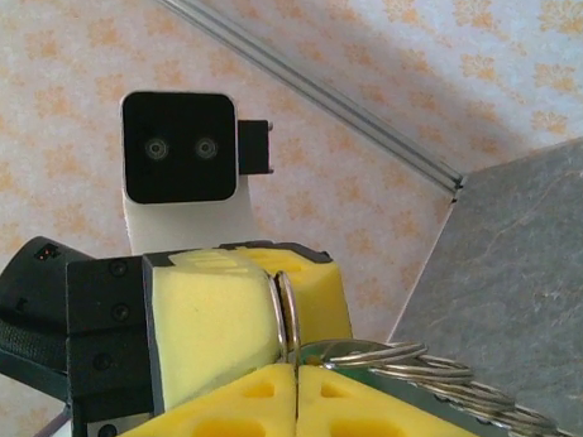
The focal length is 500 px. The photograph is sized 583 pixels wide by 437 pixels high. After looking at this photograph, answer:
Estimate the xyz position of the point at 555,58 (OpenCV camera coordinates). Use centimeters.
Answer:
(29.4, -17.8, 53.6)

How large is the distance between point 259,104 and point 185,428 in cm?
82.1

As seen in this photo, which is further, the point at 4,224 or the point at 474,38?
the point at 4,224

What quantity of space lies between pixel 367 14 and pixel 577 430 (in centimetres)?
51.7

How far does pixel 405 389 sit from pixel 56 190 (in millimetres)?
780

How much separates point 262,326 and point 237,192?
3.76 inches

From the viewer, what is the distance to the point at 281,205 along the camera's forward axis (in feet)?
2.805

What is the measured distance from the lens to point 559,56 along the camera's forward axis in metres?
0.529

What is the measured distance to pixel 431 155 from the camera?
89.6 centimetres

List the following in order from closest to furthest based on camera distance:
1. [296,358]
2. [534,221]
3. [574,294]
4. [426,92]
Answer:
[296,358] < [574,294] < [534,221] < [426,92]

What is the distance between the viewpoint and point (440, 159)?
2.940ft

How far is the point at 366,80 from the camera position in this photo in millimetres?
782

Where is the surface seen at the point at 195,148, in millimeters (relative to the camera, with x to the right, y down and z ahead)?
(-35, -26, 182)

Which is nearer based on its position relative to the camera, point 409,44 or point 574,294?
point 574,294

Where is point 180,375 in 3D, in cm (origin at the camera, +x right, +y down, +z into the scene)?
(-2.5, 3.5, 11.2)

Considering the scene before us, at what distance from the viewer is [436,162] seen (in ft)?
2.952

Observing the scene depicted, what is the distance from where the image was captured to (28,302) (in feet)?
0.800

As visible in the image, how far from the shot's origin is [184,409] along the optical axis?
74mm

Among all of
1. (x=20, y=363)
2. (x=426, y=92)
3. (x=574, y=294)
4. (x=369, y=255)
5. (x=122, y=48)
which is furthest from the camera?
(x=369, y=255)

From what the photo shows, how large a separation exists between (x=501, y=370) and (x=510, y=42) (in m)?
0.367

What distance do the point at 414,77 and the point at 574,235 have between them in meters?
0.314

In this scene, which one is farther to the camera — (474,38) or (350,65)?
(350,65)

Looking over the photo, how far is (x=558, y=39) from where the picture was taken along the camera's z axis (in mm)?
510
